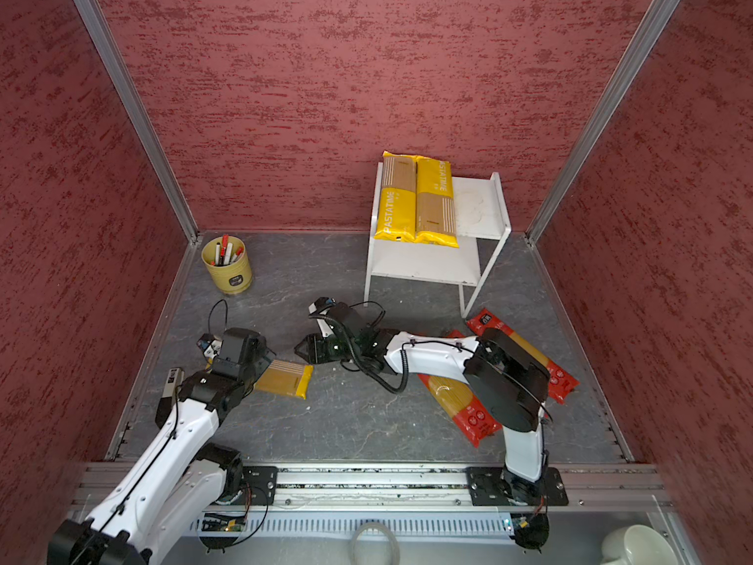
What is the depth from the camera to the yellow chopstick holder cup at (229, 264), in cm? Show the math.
Actual span ~ 17.7 cm
Edges: (216, 235), (242, 292)
Span in pixels = sqrt((242 - 216)**2 + (292 - 235)**2) = 63 px
Focal length ~ 360 px
Depth = focal length * actual span / span in pixels = 360 * 17.7 / 63 = 101.1 cm
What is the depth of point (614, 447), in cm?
82.8
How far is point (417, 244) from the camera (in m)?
0.74
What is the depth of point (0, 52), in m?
0.57
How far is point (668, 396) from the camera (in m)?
0.75
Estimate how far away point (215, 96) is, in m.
0.90
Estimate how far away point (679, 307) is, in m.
0.72
